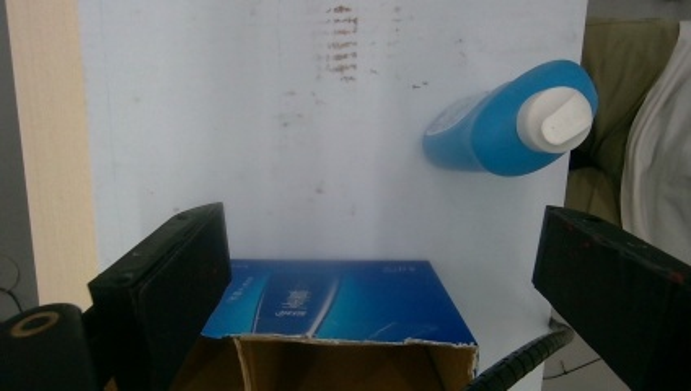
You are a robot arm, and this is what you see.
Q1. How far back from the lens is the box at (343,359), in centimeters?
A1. 33.8cm

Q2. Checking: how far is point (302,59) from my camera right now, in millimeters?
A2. 363mm

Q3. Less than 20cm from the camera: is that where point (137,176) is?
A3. no

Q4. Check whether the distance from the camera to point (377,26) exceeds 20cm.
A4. yes

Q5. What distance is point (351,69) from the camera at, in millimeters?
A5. 363mm

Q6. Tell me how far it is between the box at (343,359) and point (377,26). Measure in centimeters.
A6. 33.0cm

